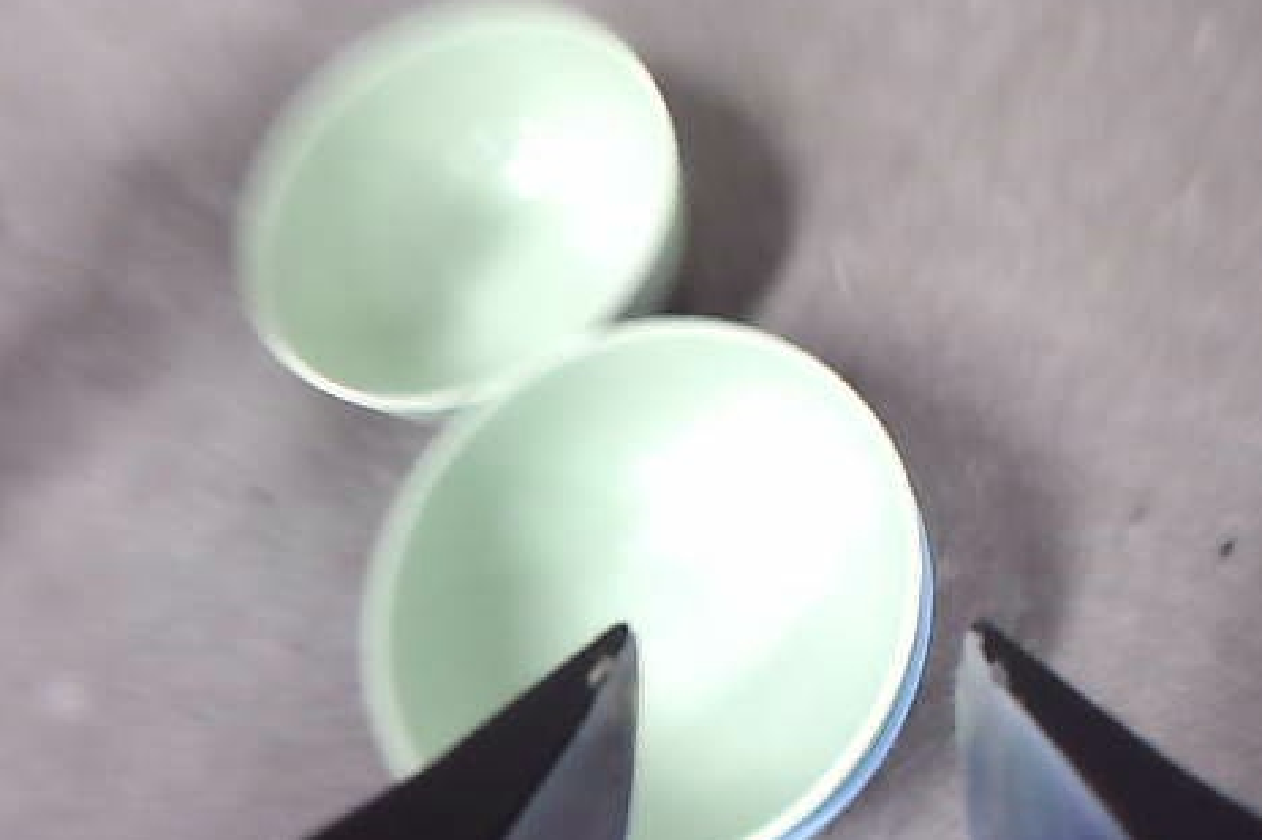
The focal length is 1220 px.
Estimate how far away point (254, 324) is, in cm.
42.8
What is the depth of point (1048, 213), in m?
0.37
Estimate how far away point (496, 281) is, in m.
0.41
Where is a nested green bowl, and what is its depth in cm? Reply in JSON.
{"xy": [640, 585], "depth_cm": 35.1}
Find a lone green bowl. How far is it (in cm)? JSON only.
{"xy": [455, 199], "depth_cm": 41.0}
